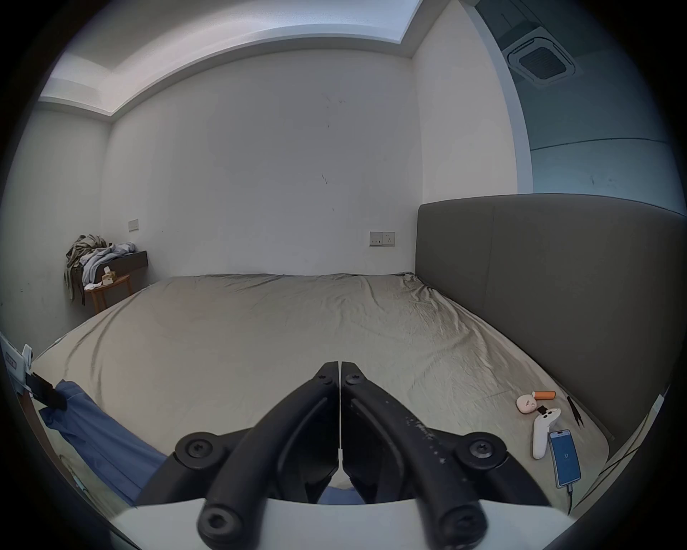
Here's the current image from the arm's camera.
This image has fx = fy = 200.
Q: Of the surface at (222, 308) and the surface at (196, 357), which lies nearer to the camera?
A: surface at (196, 357)
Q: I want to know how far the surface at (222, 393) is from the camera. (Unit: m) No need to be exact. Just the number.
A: 0.37
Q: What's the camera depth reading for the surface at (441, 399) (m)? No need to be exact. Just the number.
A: 0.37
